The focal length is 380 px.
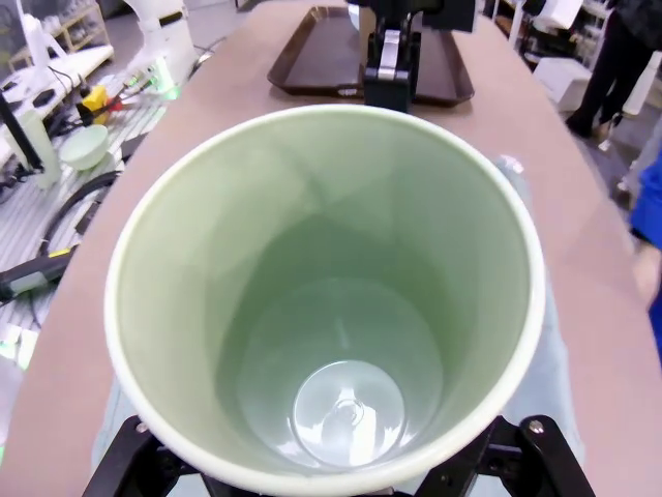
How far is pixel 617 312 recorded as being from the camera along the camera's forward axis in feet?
0.94

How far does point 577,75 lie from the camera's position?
1.85m

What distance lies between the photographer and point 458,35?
65.9cm

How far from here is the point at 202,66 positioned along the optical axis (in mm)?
568

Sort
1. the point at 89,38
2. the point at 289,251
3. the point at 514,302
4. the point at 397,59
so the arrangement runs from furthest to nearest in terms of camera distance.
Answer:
the point at 89,38, the point at 397,59, the point at 289,251, the point at 514,302

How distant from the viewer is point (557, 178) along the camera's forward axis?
39.5cm

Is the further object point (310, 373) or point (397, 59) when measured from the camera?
point (397, 59)

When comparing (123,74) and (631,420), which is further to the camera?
(123,74)

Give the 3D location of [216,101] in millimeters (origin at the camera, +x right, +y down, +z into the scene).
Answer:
(-170, -222, 489)

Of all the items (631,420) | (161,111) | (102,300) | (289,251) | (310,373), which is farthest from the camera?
(161,111)

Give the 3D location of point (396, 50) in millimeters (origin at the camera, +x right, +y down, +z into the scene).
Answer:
(36, -122, 197)

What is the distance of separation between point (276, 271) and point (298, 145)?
4.8cm

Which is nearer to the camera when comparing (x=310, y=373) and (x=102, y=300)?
(x=310, y=373)

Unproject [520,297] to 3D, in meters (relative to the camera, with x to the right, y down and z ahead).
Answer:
(0.040, 0.009, 0.075)

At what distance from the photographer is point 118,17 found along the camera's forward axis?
12.054 ft

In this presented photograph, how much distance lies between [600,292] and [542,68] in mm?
2389

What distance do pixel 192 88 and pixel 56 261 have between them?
13.31 inches

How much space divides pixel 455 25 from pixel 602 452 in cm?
32.6

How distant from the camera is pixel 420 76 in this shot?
52.3cm

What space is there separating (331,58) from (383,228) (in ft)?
1.75

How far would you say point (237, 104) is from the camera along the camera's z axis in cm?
48.2

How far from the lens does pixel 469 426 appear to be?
57 mm

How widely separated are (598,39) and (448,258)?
3323mm
